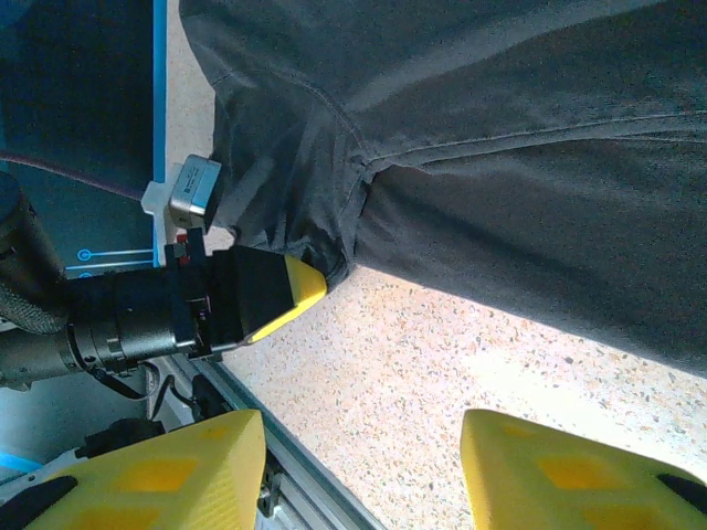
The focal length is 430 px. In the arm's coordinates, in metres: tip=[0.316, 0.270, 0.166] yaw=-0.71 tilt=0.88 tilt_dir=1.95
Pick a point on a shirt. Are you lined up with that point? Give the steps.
Shirt: at (497, 144)
Where the gripper would land if lowered straight down: (602, 322)
Offset right in the image: about -0.052 m
Offset up in the image: about 0.086 m
Image right, in the arm's axes = (cos(yaw), sin(yaw)) = (cos(-0.71), sin(-0.71)) = (0.758, -0.652)
Image up, in the arm's axes = (-sin(yaw), cos(yaw)) = (0.652, 0.758)
Move = offset right * image right + offset up * image up = -0.052 * (0.758, -0.652) + 0.086 * (0.652, 0.758) = (0.017, 0.099) m
Target = tip + move = (0.316, 0.270) + (0.017, 0.099) = (0.333, 0.369) m
Length of the move = sqrt(0.017^2 + 0.099^2) = 0.100 m
Lined up (within 0.02 m)? 0.100 >= 0.02, so no
